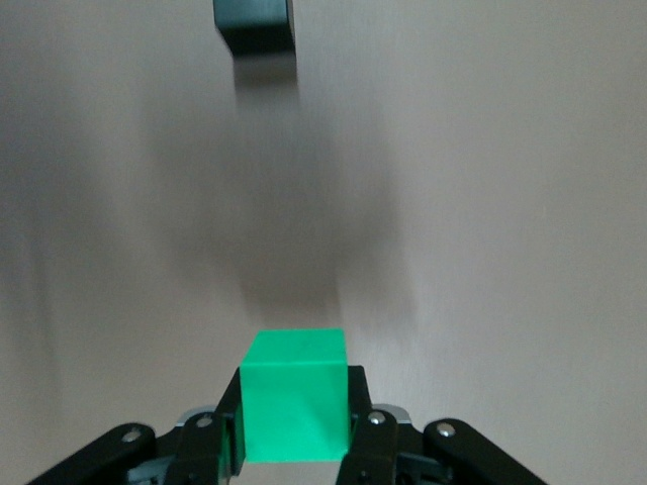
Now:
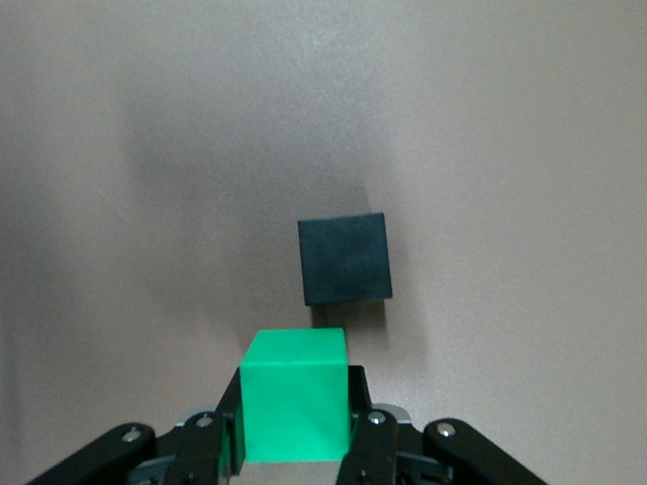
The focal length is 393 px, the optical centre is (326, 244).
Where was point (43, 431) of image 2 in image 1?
[5, 166]
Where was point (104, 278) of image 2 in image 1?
[52, 35]
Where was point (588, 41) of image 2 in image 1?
out of view
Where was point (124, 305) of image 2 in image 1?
[71, 59]
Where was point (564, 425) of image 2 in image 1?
[443, 157]
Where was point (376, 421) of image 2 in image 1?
on the gripper
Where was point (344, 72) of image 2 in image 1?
out of view
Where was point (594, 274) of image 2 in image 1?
[478, 29]
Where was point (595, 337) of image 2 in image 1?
[475, 84]
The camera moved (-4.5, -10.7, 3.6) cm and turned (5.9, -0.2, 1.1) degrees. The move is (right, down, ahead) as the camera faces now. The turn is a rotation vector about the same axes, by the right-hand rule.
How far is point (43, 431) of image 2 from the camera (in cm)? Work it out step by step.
In image 1: (5, 166)
Lens distortion: small
Without the rotation = (5, 166) rotated by (-5.9, 0.2, -1.1) degrees = (11, 214)
Parallax in y = 214 - 431 = -217 px
Pixels from centre = 214 - 244 = -30 px
Depth = (focal length · move down - pixels from centre · move ahead) / parallax = (393 · (-10.7) - (-30) · 3.6) / (-217) = (-4205.1 - (-108)) / (-217) = -4097.1 / (-217) = 18.9 cm
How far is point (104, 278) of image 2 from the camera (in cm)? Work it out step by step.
In image 1: (52, 35)
Lens distortion: small
Without the rotation = (52, 35) rotated by (-5.9, 0.2, -1.1) degrees = (63, 90)
Parallax in y = 90 - 278 = -188 px
Pixels from centre = 90 - 244 = -154 px
Depth = (focal length · move down - pixels from centre · move ahead) / parallax = (393 · (-10.7) - (-154) · 3.6) / (-188) = (-4205.1 - (-554.4)) / (-188) = -3650.7 / (-188) = 19.4 cm
